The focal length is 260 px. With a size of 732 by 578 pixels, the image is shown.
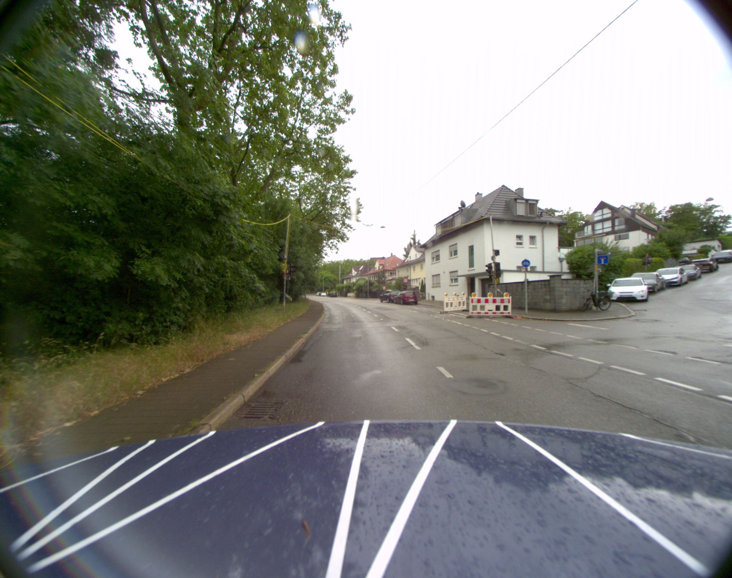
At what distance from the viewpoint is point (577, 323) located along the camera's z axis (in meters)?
10.9

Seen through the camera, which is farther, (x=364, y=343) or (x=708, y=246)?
(x=708, y=246)

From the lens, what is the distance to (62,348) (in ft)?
15.0

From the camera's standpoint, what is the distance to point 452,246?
1116 inches

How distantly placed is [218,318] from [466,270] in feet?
75.1

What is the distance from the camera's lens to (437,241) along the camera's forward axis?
3086 centimetres

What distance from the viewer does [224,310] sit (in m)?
9.25

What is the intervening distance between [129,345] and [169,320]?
878 millimetres

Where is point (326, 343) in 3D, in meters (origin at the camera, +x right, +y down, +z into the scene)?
(-1.33, 1.70, 8.41)

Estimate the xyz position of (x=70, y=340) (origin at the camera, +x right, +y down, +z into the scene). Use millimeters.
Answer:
(-5394, 877, 4673)

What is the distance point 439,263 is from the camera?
31.4m

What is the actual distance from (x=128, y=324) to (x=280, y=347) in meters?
3.34

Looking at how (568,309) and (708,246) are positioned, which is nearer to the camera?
(568,309)

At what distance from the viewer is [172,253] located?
512 cm

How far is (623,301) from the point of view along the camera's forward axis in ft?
53.7

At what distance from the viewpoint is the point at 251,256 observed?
6884 millimetres

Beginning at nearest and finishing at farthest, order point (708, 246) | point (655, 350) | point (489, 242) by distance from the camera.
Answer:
point (655, 350) < point (489, 242) < point (708, 246)

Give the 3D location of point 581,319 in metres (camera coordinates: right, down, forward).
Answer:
(9.65, 1.26, 11.60)

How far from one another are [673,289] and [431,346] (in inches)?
1021

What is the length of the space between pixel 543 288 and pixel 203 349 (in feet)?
51.7

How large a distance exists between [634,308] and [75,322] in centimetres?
2261

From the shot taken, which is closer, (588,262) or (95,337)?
(95,337)

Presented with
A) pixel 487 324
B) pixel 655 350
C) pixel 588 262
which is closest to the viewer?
pixel 655 350
